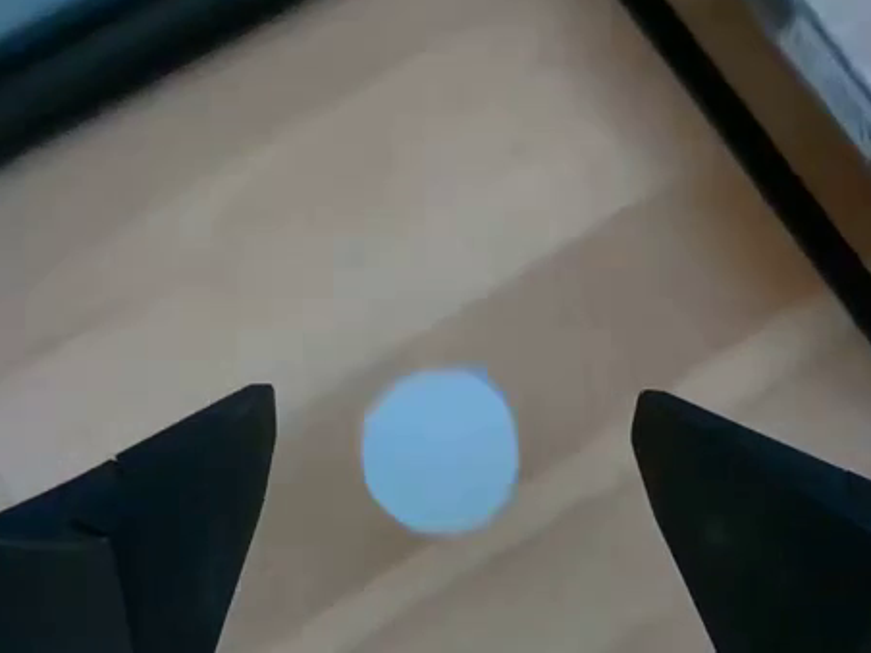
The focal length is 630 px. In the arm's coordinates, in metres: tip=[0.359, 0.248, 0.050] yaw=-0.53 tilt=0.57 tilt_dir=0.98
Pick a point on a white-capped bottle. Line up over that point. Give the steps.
White-capped bottle: at (440, 449)
Spot straight below the gripper: (458, 420)
Error right in the image: about -0.004 m
Error up in the image: about -0.006 m
Image right, in the arm's axes = (cos(yaw), sin(yaw)) = (cos(-0.53), sin(-0.53)) = (0.863, -0.506)
Image up, in the arm's axes = (-sin(yaw), cos(yaw)) = (0.506, 0.863)
Move = error right * image right + error up * image up = -0.004 * (0.863, -0.506) + (-0.006) * (0.506, 0.863) = (-0.006, -0.003) m
Target = tip + move = (0.359, 0.248) + (-0.006, -0.003) = (0.353, 0.245) m
Distance to move = sqrt((-0.006)^2 + (-0.003)^2) = 0.007 m
Already lined up (within 0.02 m)? 0.007 < 0.02, so yes
